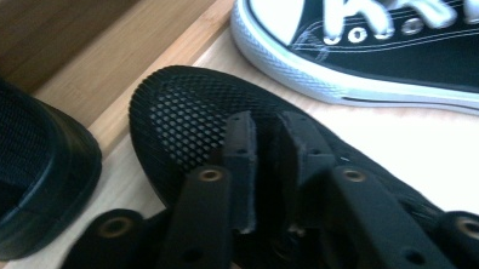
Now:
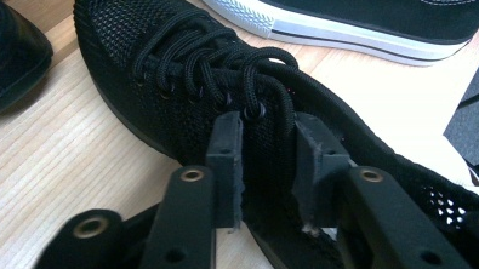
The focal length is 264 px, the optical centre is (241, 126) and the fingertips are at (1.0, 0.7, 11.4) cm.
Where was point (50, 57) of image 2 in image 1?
[100, 162]
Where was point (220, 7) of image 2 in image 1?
[280, 76]
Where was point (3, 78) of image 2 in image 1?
[56, 209]
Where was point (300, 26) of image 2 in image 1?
[377, 92]
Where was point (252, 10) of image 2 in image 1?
[323, 80]
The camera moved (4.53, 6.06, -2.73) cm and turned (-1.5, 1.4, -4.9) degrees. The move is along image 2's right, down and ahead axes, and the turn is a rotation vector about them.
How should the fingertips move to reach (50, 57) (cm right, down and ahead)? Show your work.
Same point in image 1: (100, 162)
Lens distortion: small
With the camera's turn undone = (100, 162) rotated by (1.5, -1.4, 4.9) degrees = (90, 143)
Shift in y = 143 − 57 = 86 px
Pixels from centre = 143 − 126 = 17 px
Depth = (focal length × move down − pixels from centre × move ahead) ÷ shift = (264 × 6.06 − 17 × (-2.73)) ÷ 86 = (1599.84 − (-46.41)) ÷ 86 = 1646.25 ÷ 86 = 19.1 cm
Right of the camera ≈ -14.0 cm
Down from the camera ≈ -5.1 cm
Offset = (right, down, depth) − fingertips = (-14.0, -5.1, 19.1) − (1.0, 0.7, 11.4) = (-15.0, -5.8, 7.7) cm
If I closed now, would that point be between the fingertips? no
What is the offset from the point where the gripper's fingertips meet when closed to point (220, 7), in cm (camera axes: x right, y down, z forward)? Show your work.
Same point in image 1: (280, 76)
Lens distortion: small
With the camera's turn undone = (280, 76) rotated by (1.5, -1.4, 4.9) degrees = (278, 72)
Shift in y = 72 − 7 = 65 px
Pixels from centre = 72 − 126 = -54 px
Depth = (focal length × move down − pixels from centre × move ahead) ÷ shift = (264 × 6.06 − (-54) × (-2.73)) ÷ 65 = (1599.84 − 147.42) ÷ 65 = 1452.42 ÷ 65 = 22.3 cm
Right of the camera = (x − centre x) × depth ÷ focal length = (220 − 241) × 22.3 ÷ 264 = -1.8 cm
Down from the camera = (y − centre y) × depth ÷ focal length = (7 − 126) × 22.3 ÷ 264 = -10.1 cm
Offset = (right, down, depth) − fingertips = (-1.8, -10.1, 22.3) − (1.0, 0.7, 11.4) = (-2.8, -10.8, 10.9) cm
If I closed now, would that point be between the fingertips? no
